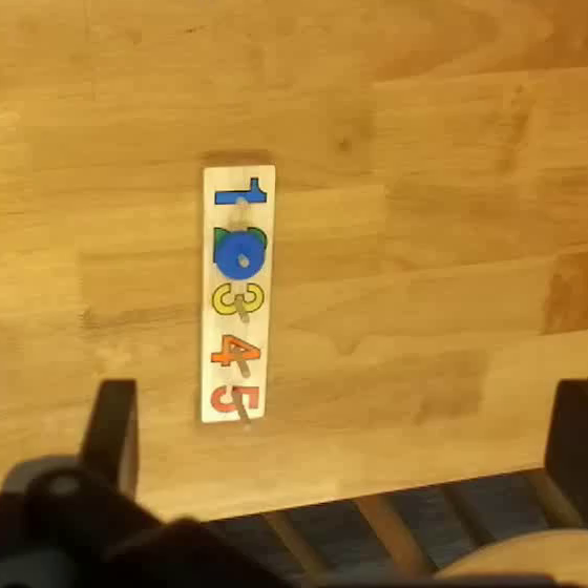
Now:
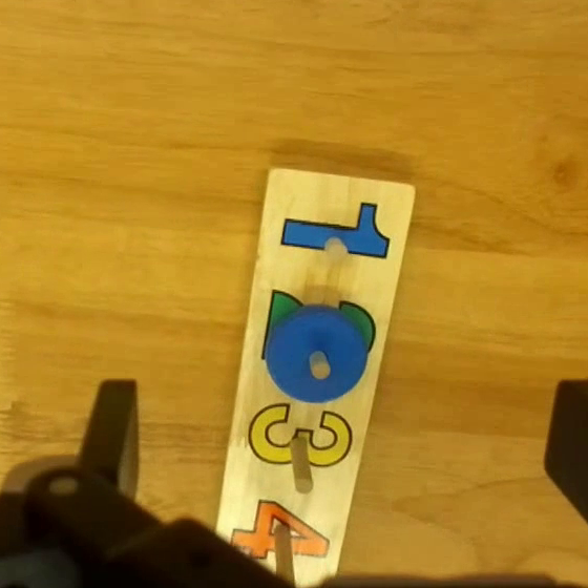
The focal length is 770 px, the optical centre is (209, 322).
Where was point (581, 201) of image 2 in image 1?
[354, 158]
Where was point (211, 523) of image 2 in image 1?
[199, 353]
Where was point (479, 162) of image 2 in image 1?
[303, 147]
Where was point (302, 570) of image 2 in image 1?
[250, 368]
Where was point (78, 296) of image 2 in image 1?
[114, 247]
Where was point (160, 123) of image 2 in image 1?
[145, 153]
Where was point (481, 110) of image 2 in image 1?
[300, 123]
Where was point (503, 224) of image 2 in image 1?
[319, 175]
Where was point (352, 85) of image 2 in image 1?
[236, 120]
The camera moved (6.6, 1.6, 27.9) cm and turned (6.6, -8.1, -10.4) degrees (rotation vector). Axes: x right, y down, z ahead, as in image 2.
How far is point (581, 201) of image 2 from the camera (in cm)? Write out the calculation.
In image 1: (354, 158)
Lens distortion: small
With the camera's turn undone = (354, 158) rotated by (-6.6, 8.1, 10.4) degrees = (487, 283)
Parallax in x = 487 − 581 = -94 px
Pixels from centre = 487 − 209 = 278 px
Depth = (focal length × move right − pixels from centre × move ahead) / parallax = (770 × 6.6 − 278 × 27.9) / (-94) = (5082 − 7756.2) / (-94) = -2674.2 / (-94) = 28.4 cm
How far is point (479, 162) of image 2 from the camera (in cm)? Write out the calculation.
In image 1: (303, 147)
Lens distortion: small
With the camera's turn undone = (303, 147) rotated by (-6.6, 8.1, 10.4) degrees = (436, 264)
Parallax in y = 264 − 162 = 102 px
Pixels from centre = 264 − 322 = -58 px
Depth = (focal length × move down − pixels from centre × move ahead) / parallax = (770 × 1.6 − (-58) × 27.9) / 102 = (1232 − (-1618.2)) / 102 = 2850.2 / 102 = 27.9 cm
